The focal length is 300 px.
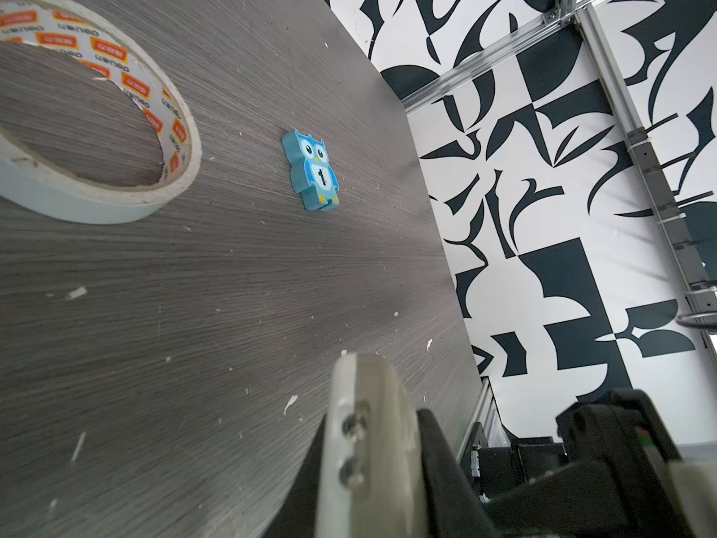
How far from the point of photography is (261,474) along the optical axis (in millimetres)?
187

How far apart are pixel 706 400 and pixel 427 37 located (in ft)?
2.954

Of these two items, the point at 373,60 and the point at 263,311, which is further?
the point at 373,60

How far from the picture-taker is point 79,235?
0.142m

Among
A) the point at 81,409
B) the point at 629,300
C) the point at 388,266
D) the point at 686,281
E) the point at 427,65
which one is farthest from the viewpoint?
the point at 427,65

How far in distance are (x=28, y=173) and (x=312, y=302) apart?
7.13 inches

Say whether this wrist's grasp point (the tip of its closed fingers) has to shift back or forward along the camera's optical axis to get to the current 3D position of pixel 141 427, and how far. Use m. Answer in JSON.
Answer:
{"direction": "forward", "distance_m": 0.048}

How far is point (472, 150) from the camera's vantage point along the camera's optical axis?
0.768 metres

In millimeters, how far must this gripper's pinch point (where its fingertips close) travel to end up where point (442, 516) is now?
33

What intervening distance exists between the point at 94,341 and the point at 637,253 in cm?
84.6

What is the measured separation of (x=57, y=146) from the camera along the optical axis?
0.143 meters

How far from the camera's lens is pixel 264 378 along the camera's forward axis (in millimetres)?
205

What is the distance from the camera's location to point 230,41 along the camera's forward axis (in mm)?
262

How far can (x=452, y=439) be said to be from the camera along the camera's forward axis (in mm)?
454

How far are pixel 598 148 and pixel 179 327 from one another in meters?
0.835

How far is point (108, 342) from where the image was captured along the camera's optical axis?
0.142 m

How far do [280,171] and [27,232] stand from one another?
17.4cm

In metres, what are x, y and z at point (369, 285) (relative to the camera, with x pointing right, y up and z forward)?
(0.014, -0.018, 0.362)

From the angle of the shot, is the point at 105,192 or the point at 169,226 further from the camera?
the point at 169,226

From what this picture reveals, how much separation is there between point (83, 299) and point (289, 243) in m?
0.141

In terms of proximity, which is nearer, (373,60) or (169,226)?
(169,226)

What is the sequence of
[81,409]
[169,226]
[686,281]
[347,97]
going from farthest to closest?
1. [686,281]
2. [347,97]
3. [169,226]
4. [81,409]

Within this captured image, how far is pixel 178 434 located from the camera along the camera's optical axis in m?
0.155

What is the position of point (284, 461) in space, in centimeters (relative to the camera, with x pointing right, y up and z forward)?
(-4.7, -11.5, 20.2)

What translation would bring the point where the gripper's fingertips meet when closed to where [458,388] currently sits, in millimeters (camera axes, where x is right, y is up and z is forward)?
(179, -155, 450)

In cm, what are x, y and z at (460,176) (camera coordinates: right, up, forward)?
(27.4, 23.3, 78.3)

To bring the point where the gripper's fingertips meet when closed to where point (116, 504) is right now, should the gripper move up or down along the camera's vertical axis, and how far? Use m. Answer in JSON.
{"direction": "down", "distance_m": 0.042}
